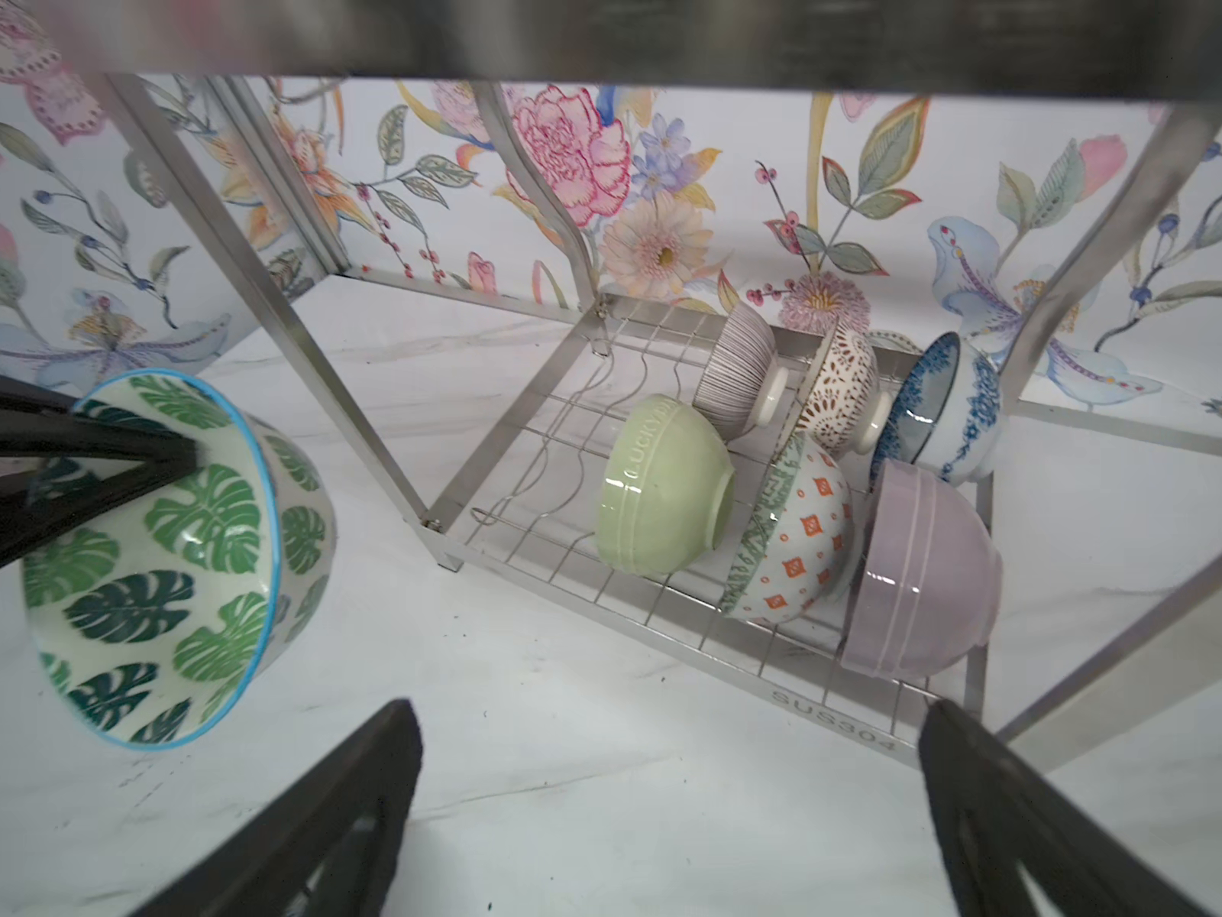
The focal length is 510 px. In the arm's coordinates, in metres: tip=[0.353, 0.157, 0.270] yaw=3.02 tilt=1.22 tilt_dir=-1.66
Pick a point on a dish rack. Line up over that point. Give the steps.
Dish rack: pixel (509, 517)
Where the gripper would land: (705, 874)
Error right in the image ≈ -0.157 m
Error up in the image ≈ 0.231 m
Image right, in the arm's axes = (cos(yaw), sin(yaw)) = (cos(3.02), sin(3.02)) = (-0.993, 0.121)
Image up, in the arm's axes = (-sin(yaw), cos(yaw)) = (-0.121, -0.993)
Move = error right · image right + error up · image up = -0.157 · (-0.993, 0.121) + 0.231 · (-0.121, -0.993) = (0.128, -0.248) m
Target = tip + move = (0.353, 0.157) + (0.128, -0.248) = (0.481, -0.091) m
Distance to move = √(0.128² + (-0.248)²) = 0.279 m
Already lined up (within 0.02 m)? 0.279 ≥ 0.02, so no
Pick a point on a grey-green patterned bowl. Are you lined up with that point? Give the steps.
Grey-green patterned bowl: pixel (172, 594)
Where the gripper would land: (705, 874)
Error right in the image ≈ -0.213 m
Error up in the image ≈ 0.076 m
Image right, in the arm's axes = (cos(yaw), sin(yaw)) = (cos(3.02), sin(3.02)) = (-0.993, 0.121)
Image up, in the arm's axes = (-sin(yaw), cos(yaw)) = (-0.121, -0.993)
Move = error right · image right + error up · image up = -0.213 · (-0.993, 0.121) + 0.076 · (-0.121, -0.993) = (0.202, -0.101) m
Target = tip + move = (0.353, 0.157) + (0.202, -0.101) = (0.555, 0.056) m
Distance to move = √(0.202² + (-0.101)²) = 0.226 m
Lined up (within 0.02 m)? 0.226 ≥ 0.02, so no
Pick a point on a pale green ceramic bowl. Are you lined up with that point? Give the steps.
Pale green ceramic bowl: pixel (666, 494)
Where the gripper would land: (705, 874)
Error right in the image ≈ -0.010 m
Error up in the image ≈ 0.152 m
Image right, in the arm's axes = (cos(yaw), sin(yaw)) = (cos(3.02), sin(3.02)) = (-0.993, 0.121)
Image up, in the arm's axes = (-sin(yaw), cos(yaw)) = (-0.121, -0.993)
Move = error right · image right + error up · image up = -0.010 · (-0.993, 0.121) + 0.152 · (-0.121, -0.993) = (-0.008, -0.152) m
Target = tip + move = (0.353, 0.157) + (-0.008, -0.152) = (0.345, 0.005) m
Distance to move = √((-0.008)² + (-0.152)²) = 0.152 m
Lined up (within 0.02 m)? 0.152 ≥ 0.02, so no
